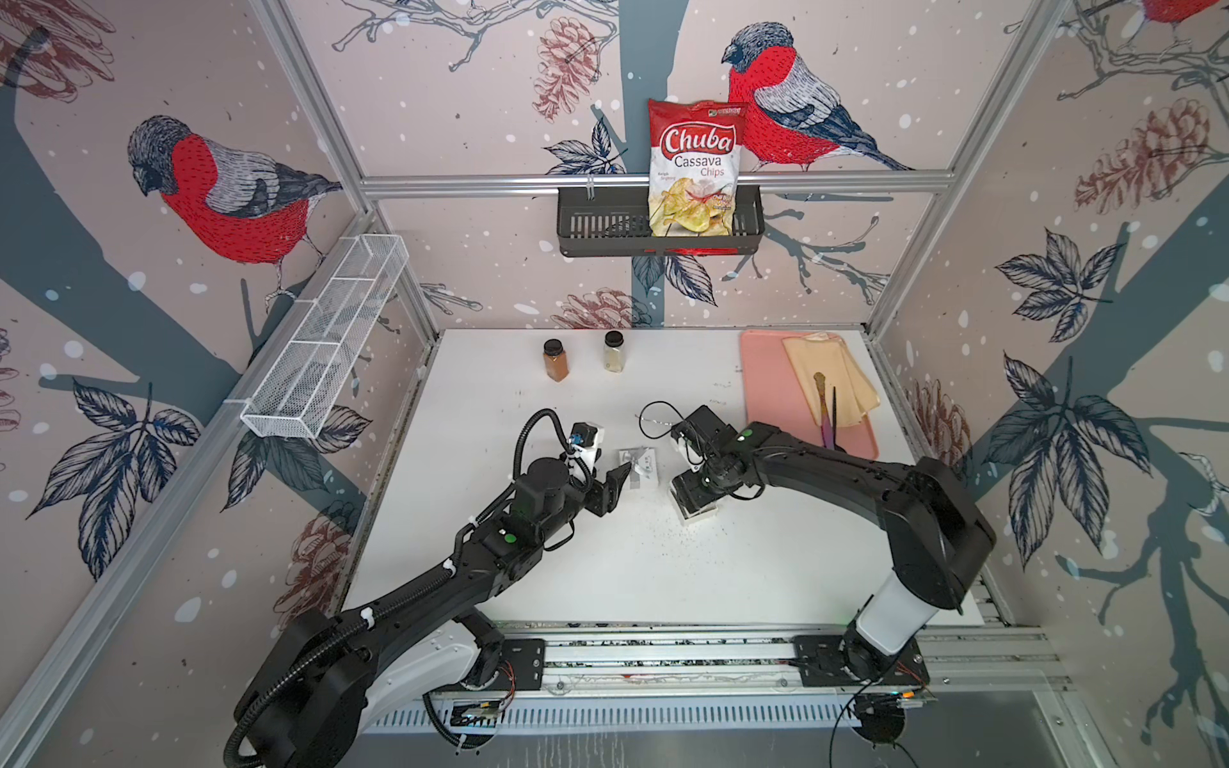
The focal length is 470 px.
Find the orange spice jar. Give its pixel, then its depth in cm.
(555, 360), 107.2 cm
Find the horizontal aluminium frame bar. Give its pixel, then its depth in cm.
(875, 182), 93.5 cm
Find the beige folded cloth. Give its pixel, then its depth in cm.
(815, 352), 116.3 cm
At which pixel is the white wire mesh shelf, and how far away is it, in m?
(300, 390), 0.716 m
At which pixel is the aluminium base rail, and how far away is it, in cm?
(1028, 661), 75.9 cm
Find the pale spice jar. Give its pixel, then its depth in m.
(614, 350), 1.083 m
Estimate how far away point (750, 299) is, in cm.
121.5
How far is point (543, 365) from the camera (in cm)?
111.1
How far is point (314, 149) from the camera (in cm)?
85.0
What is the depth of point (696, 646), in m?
0.773
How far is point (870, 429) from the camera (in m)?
1.025
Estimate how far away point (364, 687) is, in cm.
40.9
